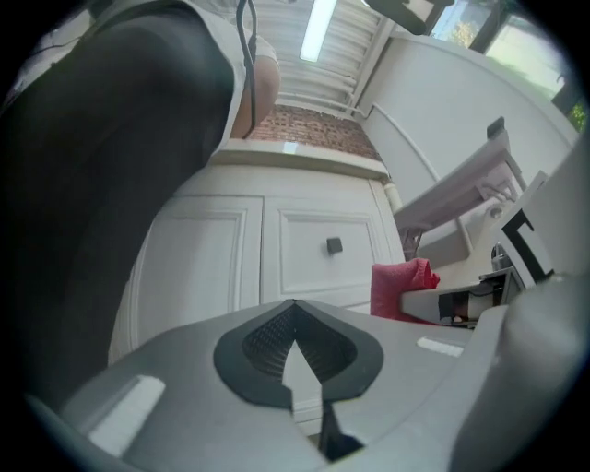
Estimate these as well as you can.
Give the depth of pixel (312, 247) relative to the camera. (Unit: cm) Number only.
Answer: 26.0
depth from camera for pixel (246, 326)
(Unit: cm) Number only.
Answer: 6.5
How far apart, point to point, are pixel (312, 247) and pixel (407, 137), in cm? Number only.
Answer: 155.4
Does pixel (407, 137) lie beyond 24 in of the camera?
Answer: yes
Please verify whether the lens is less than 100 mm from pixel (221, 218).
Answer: no
